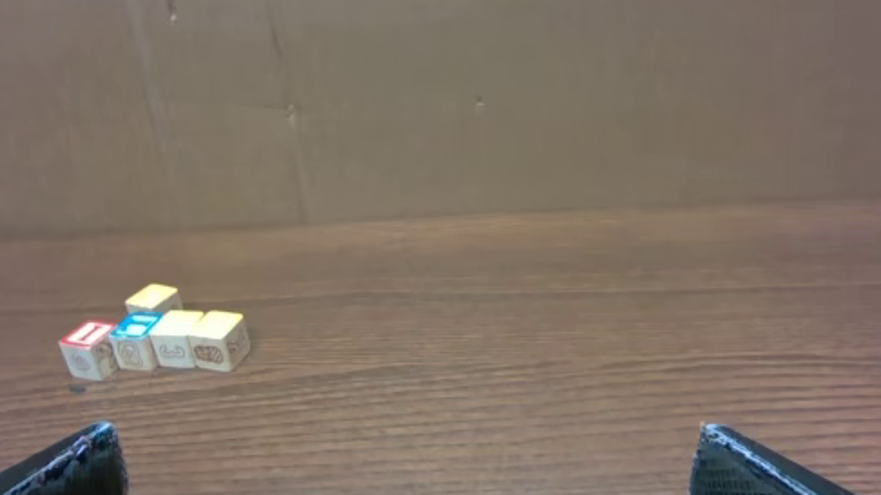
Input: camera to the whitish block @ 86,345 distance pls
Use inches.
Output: About 16.3 in
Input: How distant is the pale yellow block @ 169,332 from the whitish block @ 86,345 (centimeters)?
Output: About 5.8 cm
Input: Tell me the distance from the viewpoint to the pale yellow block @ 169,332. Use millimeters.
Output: About 419 mm
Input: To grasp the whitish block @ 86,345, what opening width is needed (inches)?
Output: About 1.4 in
